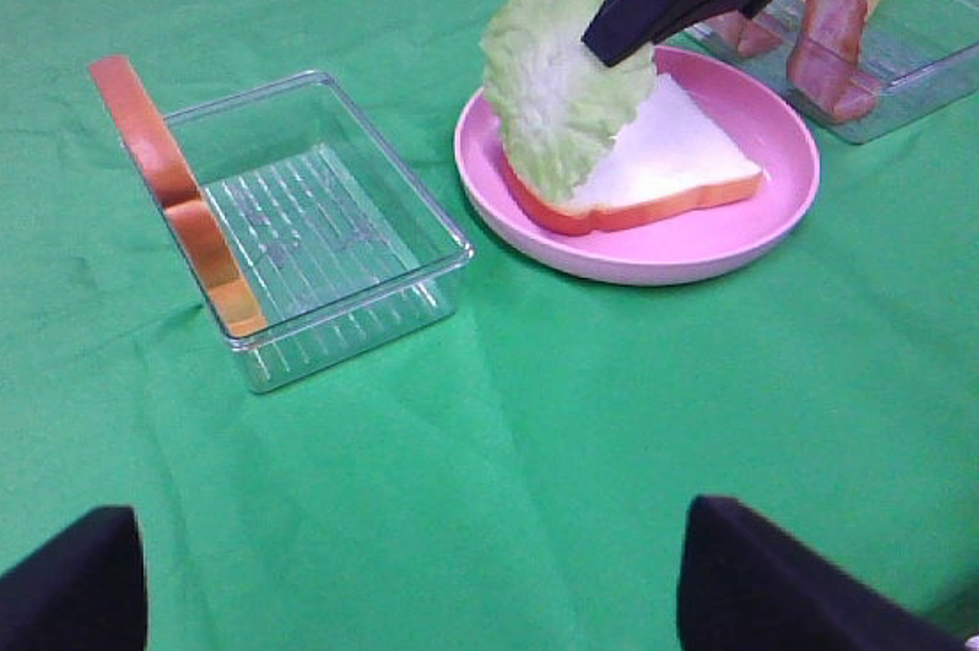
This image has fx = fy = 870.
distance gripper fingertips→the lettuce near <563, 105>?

0.382 metres.

